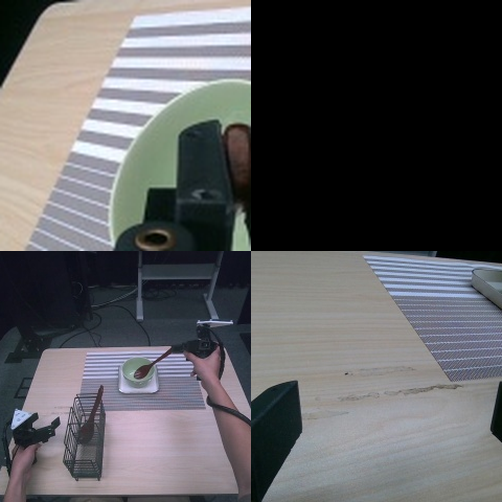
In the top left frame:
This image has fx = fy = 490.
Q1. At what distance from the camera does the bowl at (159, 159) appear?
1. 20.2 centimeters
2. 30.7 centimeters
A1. 2. 30.7 centimeters

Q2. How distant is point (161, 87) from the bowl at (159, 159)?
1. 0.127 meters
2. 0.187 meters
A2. 1. 0.127 meters

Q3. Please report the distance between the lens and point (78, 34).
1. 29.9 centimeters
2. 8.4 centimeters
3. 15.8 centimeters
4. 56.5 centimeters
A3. 4. 56.5 centimeters

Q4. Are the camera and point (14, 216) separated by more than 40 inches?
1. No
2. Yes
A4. 1. No

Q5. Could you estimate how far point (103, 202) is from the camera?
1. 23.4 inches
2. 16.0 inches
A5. 2. 16.0 inches

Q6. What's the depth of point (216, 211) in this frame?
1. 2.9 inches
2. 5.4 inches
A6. 1. 2.9 inches

